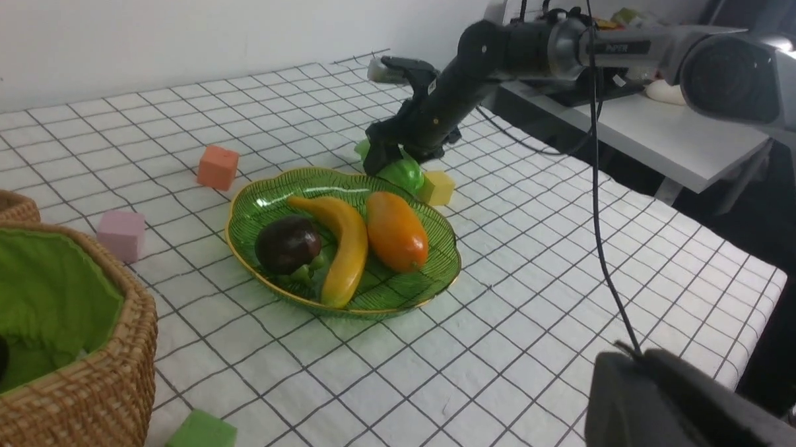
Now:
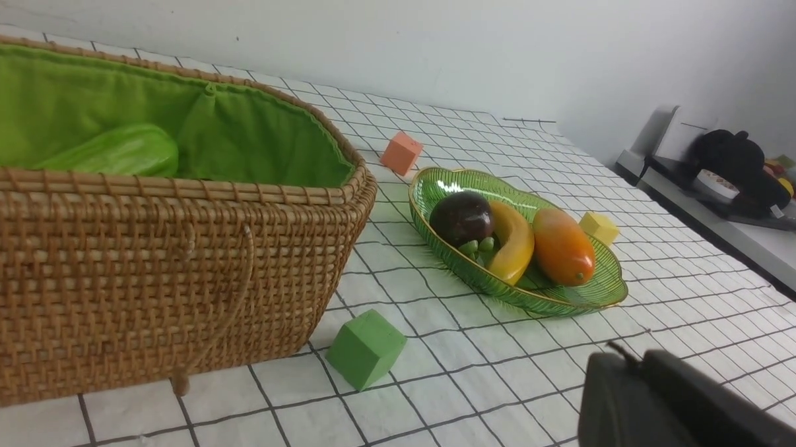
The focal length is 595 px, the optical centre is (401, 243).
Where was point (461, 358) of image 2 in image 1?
[305, 404]
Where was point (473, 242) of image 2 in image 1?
[303, 267]
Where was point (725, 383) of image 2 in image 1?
[564, 316]
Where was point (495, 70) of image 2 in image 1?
[308, 20]
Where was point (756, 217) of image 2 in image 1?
[600, 94]
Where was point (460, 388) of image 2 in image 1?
[307, 441]
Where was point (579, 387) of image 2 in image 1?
[425, 385]
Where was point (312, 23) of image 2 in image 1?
[83, 36]
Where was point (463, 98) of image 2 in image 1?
[284, 57]
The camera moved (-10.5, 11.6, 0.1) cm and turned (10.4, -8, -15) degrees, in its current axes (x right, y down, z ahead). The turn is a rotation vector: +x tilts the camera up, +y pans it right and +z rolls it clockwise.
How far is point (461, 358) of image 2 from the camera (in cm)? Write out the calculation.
Match in image 1: (305, 404)
Lens distortion: small
Corrected for the turn = (305, 404) rotated by (-10.4, 8, 15) degrees = (330, 500)
Parallax in y = 500 - 358 = 142 px
Pixels from centre = 500 - 243 = 257 px
Depth = (focal length · move down - pixels from centre · move ahead) / parallax = (595 · 11.6 - 257 · 0.1) / 142 = (6902 - 25.7) / 142 = 6876.3 / 142 = 48.4 cm
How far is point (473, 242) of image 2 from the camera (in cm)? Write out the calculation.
Match in image 1: (303, 267)
Lens distortion: small
Corrected for the turn = (303, 267) rotated by (-10.4, 8, 15) degrees = (368, 359)
Parallax in y = 359 - 242 = 117 px
Pixels from centre = 359 - 243 = 116 px
Depth = (focal length · move down - pixels from centre · move ahead) / parallax = (595 · 11.6 - 116 · 0.1) / 117 = (6902 - 11.6) / 117 = 6890.4 / 117 = 58.9 cm
